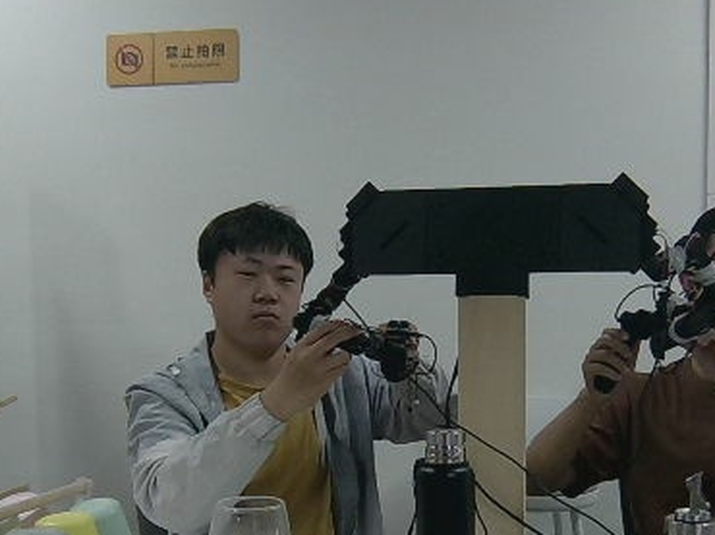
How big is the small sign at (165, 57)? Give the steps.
Physical span ~ 39.9 cm
Endpoints: (106, 60), (239, 54)
Span in the image = sqrt((239 - 106)**2 + (60 - 54)**2) = 133 px
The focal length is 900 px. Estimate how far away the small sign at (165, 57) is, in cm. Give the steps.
Distance = focal length * physical span / span in the image = 900 * 39.9 / 133 = 270.0 cm
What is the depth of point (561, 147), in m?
2.492
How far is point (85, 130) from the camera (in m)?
2.650
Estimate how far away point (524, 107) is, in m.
2.498
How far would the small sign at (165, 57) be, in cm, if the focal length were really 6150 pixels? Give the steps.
Distance = focal length * physical span / span in the image = 6150 * 39.9 / 133 = 1845.0 cm
